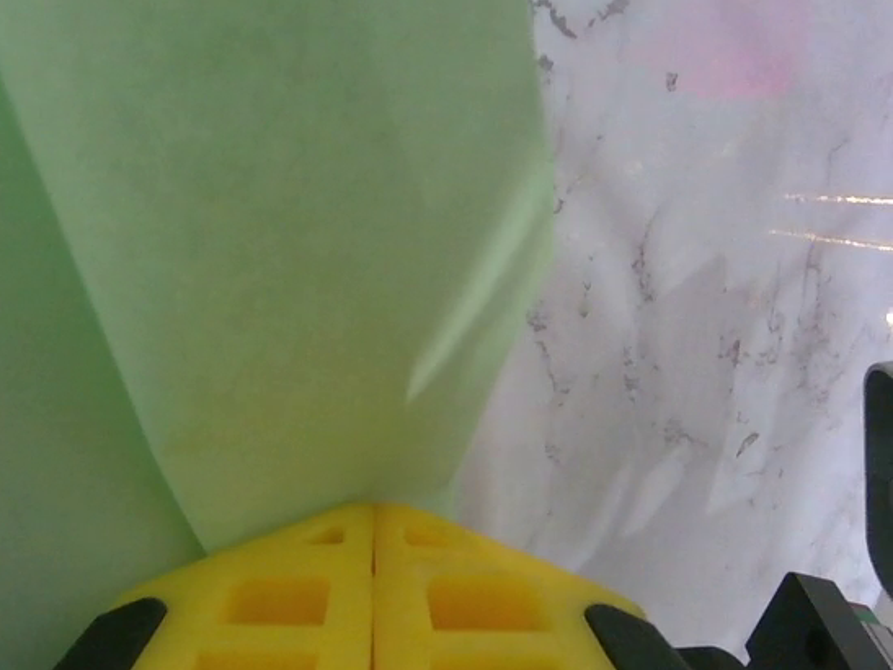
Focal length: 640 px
wrist-cam fingertip alignment to the paper at (289, 152):
left: 10 millimetres, up: 56 millimetres
camera-to-paper at (289, 152) distance:
69 millimetres
